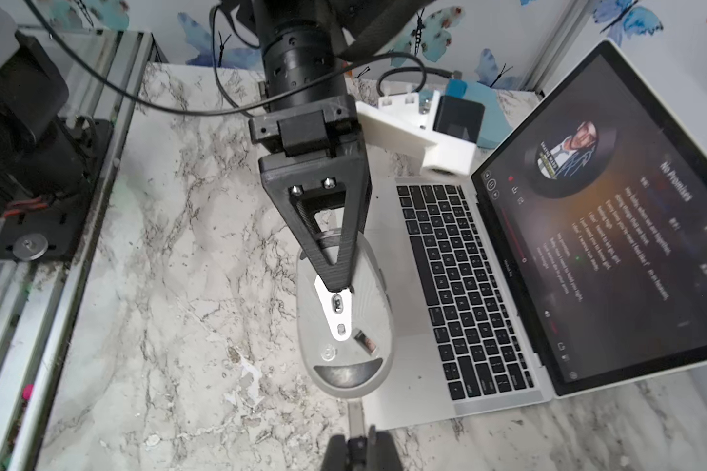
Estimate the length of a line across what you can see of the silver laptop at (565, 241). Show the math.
True size ≈ 30.2 cm
Edges: (535, 109), (599, 387)
Apparent size = √((599 - 535)² + (387 - 109)²) = 285 px
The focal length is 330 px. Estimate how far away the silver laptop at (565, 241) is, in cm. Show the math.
Depth = focal length × true size / apparent size = 330 × 30.2 / 285 = 35.0 cm
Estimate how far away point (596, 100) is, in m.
0.344
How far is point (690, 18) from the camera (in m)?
0.432
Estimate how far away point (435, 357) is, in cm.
35.6
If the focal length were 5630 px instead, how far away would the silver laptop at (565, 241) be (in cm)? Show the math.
Depth = focal length × true size / apparent size = 5630 × 30.2 / 285 = 596.6 cm
